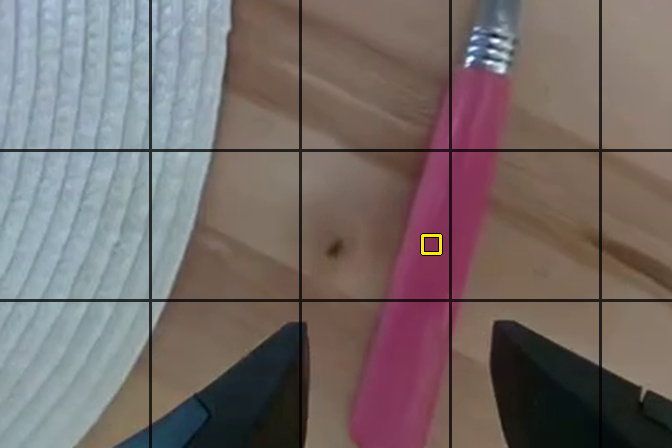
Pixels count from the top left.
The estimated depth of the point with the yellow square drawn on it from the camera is 12.8 cm.
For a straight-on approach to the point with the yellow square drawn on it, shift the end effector 0.5 cm to the right and 1.3 cm up.
